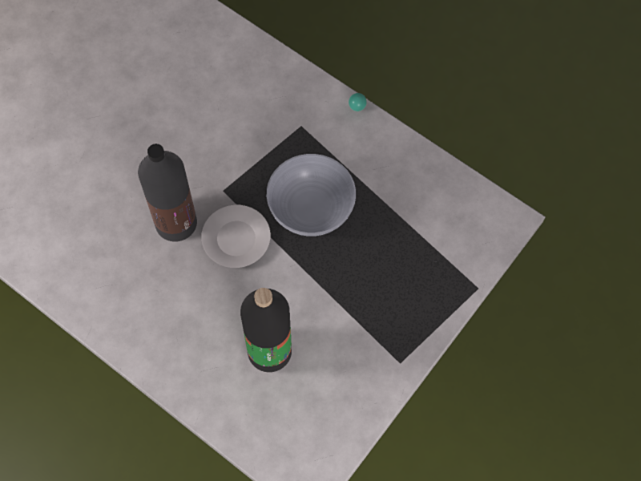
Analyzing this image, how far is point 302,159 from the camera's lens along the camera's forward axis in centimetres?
212.8

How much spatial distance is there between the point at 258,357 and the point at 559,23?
2.06m

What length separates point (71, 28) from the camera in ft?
7.62

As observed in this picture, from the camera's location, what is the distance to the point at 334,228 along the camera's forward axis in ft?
6.74

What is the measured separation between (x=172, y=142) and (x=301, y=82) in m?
0.32

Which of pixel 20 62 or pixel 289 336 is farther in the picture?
pixel 20 62

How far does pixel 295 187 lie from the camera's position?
2.15 metres

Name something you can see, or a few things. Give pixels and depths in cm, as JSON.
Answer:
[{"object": "ball", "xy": [357, 102], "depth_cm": 220.9}]

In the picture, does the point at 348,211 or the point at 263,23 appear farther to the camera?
the point at 263,23

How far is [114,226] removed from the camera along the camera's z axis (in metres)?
2.12

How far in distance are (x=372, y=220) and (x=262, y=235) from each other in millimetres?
233

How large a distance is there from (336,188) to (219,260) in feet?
0.95

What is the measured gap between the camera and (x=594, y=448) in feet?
9.52

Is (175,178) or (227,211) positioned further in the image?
(227,211)

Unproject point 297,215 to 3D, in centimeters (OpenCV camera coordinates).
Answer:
(-4.8, -5.3, 213.4)

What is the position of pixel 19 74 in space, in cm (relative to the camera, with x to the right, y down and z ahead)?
(-67.2, -37.0, 227.1)

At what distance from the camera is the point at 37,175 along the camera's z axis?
2.17 m

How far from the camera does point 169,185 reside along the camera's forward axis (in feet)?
6.22
